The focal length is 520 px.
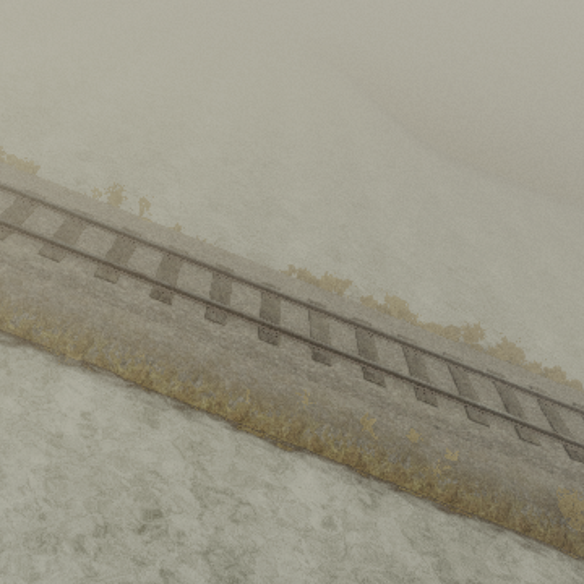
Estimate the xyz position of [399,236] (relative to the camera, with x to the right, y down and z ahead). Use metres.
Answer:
(4.75, -2.71, 24.93)

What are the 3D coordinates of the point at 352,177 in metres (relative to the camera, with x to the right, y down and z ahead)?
(3.16, -6.40, 28.98)

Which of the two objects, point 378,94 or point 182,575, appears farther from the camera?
point 378,94

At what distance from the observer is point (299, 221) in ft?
70.6

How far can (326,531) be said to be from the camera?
1084 cm

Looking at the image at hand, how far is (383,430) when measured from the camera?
12.8 meters

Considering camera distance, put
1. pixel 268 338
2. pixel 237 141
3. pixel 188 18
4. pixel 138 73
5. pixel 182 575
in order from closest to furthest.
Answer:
pixel 182 575, pixel 268 338, pixel 237 141, pixel 138 73, pixel 188 18

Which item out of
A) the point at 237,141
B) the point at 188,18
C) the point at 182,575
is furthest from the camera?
the point at 188,18

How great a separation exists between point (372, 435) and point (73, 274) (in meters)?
7.72

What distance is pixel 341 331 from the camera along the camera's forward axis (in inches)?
583

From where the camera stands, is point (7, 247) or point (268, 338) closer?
point (7, 247)

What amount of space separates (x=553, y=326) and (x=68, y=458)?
2098cm

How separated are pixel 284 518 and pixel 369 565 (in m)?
1.74

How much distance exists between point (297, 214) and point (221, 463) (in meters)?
13.1

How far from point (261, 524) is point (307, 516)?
1.05 meters

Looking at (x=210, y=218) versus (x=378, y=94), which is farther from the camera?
(x=378, y=94)

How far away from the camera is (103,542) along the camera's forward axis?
8.54 meters

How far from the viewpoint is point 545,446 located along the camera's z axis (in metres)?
14.9
